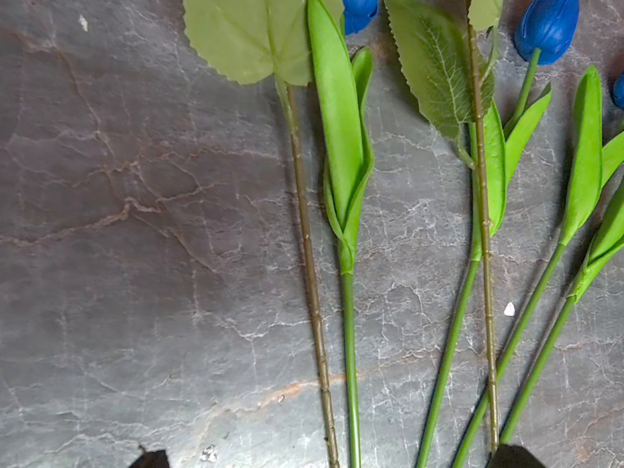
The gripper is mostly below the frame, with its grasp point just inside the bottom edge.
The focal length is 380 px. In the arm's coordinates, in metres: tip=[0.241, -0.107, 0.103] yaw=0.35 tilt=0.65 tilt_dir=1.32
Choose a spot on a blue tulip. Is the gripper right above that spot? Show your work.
Blue tulip: at (550, 21)
Where the gripper would land: (254, 376)
Offset right in the picture: about 0.168 m
Offset up in the picture: about 0.184 m
Picture right, in the arm's axes = (cos(yaw), sin(yaw)) = (cos(0.35), sin(0.35)) = (0.939, 0.343)
Picture up, in the arm's axes = (-sin(yaw), cos(yaw)) = (-0.343, 0.939)
Move = offset right * picture right + offset up * picture up = 0.168 * (0.939, 0.343) + 0.184 * (-0.343, 0.939) = (0.095, 0.230) m
Goal = tip + move = (0.241, -0.107) + (0.095, 0.230) = (0.336, 0.123) m
Length of the move = sqrt(0.095^2 + 0.230^2) = 0.249 m
Lined up (within 0.02 m)? 0.249 >= 0.02, so no
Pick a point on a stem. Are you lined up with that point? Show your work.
Stem: at (471, 266)
Where the gripper would land: (254, 376)
Offset right in the picture: about 0.126 m
Offset up in the picture: about 0.049 m
Picture right, in the arm's axes = (cos(yaw), sin(yaw)) = (cos(0.35), sin(0.35)) = (0.939, 0.343)
Picture up, in the arm's axes = (-sin(yaw), cos(yaw)) = (-0.343, 0.939)
Move = offset right * picture right + offset up * picture up = 0.126 * (0.939, 0.343) + 0.049 * (-0.343, 0.939) = (0.102, 0.089) m
Goal = tip + move = (0.241, -0.107) + (0.102, 0.089) = (0.343, -0.018) m
Length of the move = sqrt(0.102^2 + 0.089^2) = 0.135 m
Lined up (within 0.02 m)? 0.135 >= 0.02, so no
